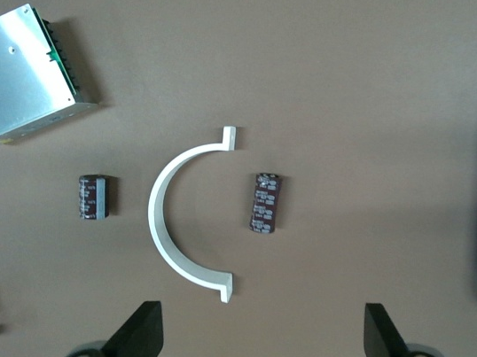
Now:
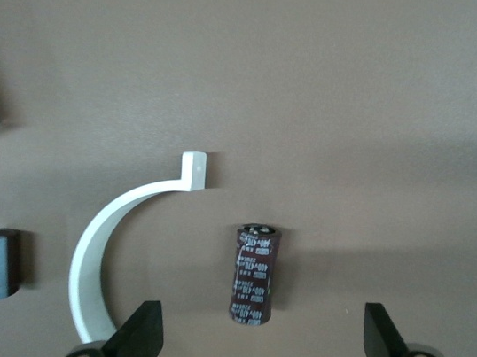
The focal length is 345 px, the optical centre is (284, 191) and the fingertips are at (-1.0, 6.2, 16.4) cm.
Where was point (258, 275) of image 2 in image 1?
[269, 202]
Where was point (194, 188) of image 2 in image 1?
[229, 149]
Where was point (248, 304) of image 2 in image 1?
[262, 220]
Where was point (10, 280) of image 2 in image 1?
[105, 207]
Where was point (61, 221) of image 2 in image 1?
[137, 170]
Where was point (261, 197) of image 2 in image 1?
[271, 156]
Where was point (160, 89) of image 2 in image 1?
[206, 85]
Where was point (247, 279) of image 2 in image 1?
[262, 205]
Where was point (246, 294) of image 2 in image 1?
[261, 214]
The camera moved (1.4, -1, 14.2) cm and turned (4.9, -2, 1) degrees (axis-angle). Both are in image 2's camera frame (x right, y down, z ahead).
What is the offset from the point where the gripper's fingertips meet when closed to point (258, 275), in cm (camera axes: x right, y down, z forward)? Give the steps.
Same point in image 1: (269, 202)
Lens distortion: small
Corrected for the turn = (269, 202) rotated by (-4.9, 2, -1) degrees = (281, 232)
Shift in y = 232 - 275 = -43 px
Pixels from centre = 232 - 191 = 41 px
Depth = (focal length * move down - pixels from centre * move ahead) / shift = (345 * (-1) - 41 * 14.2) / (-43) = (-345 - 582.2) / (-43) = -927.2 / (-43) = 21.6 cm
Right of the camera = (x - centre x) * depth / focal length = (258 - 284) * 21.6 / 345 = -1.6 cm
Down from the camera = (y - centre y) * depth / focal length = (275 - 191) * 21.6 / 345 = 5.3 cm
From the fingertips = (right, down, depth) - fingertips = (-1.6, 5.3, 21.6) - (-1.0, 6.2, 16.4) = (-0.6, -0.9, 5.2) cm
Between the fingers? no
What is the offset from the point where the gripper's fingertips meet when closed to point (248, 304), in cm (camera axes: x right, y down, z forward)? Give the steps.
Same point in image 1: (262, 220)
Lens distortion: small
Corrected for the turn = (262, 220) rotated by (-4.9, 2, -1) degrees = (275, 250)
Shift in y = 250 - 304 = -54 px
Pixels from centre = 250 - 191 = 59 px
Depth = (focal length * move down - pixels from centre * move ahead) / shift = (345 * (-1) - 59 * 14.2) / (-54) = (-345 - 837.8) / (-54) = -1182.8 / (-54) = 21.9 cm
Right of the camera = (x - centre x) * depth / focal length = (248 - 284) * 21.9 / 345 = -2.3 cm
Down from the camera = (y - centre y) * depth / focal length = (304 - 191) * 21.9 / 345 = 7.2 cm
From the fingertips = (right, down, depth) - fingertips = (-2.3, 7.2, 21.9) - (-1.0, 6.2, 16.4) = (-1.3, 1.0, 5.5) cm
Between the fingers? no
